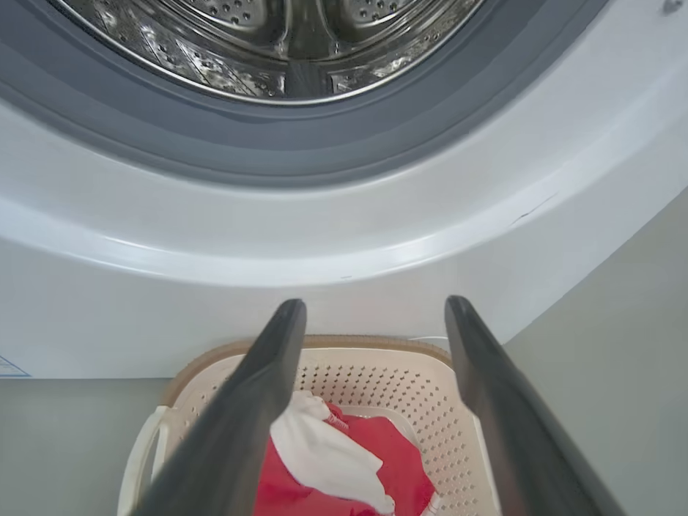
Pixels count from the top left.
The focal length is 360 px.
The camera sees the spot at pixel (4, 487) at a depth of 14 inches.
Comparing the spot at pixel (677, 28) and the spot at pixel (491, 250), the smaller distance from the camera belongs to the spot at pixel (677, 28).
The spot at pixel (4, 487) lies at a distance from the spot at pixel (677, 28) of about 26 inches.
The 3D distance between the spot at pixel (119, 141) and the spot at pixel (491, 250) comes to 11 inches.
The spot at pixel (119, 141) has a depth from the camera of 8 inches.
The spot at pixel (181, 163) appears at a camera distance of 9 inches.
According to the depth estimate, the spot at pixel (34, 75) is 8 inches from the camera.
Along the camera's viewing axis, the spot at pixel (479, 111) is 8 inches out.
